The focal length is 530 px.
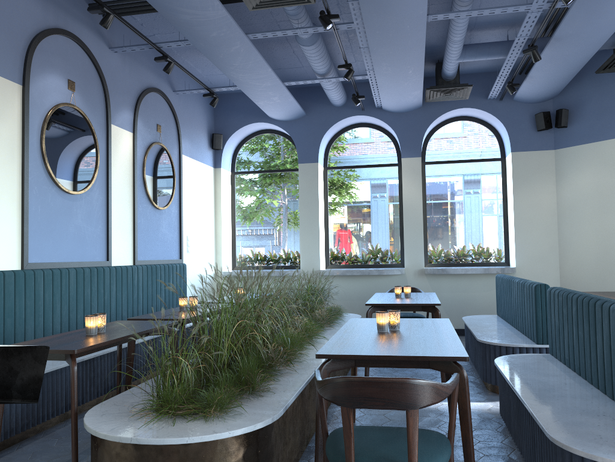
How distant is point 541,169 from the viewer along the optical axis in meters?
7.74

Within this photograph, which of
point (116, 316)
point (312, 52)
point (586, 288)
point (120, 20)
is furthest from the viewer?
point (586, 288)

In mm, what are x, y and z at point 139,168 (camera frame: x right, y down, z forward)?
(-1992, -738, 6321)

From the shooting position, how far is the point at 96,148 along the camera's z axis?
5.45 m

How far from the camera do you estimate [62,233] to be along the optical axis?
4.90 m

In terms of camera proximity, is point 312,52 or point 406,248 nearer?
point 312,52

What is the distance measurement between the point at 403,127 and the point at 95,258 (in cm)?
492

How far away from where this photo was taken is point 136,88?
6.29 m

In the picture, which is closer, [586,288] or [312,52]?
[312,52]

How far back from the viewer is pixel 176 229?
23.8ft

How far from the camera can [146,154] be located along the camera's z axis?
254 inches

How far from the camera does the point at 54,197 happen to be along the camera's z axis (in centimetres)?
480

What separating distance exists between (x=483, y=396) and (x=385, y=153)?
495 cm

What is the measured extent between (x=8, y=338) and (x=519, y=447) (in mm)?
3703

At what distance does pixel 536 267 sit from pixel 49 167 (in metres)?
6.42

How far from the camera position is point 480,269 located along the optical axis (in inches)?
298

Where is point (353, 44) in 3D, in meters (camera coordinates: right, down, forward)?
(0.59, -2.38, 6.81)

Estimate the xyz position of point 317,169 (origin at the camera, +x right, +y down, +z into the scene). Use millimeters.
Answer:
(156, -961, 8397)

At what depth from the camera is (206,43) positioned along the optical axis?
5.38 meters

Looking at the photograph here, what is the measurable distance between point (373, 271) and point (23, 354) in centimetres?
725

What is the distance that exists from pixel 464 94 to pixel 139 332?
19.1ft

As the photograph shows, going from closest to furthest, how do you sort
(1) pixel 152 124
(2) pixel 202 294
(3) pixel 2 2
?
(3) pixel 2 2
(1) pixel 152 124
(2) pixel 202 294

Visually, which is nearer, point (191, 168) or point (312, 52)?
point (312, 52)
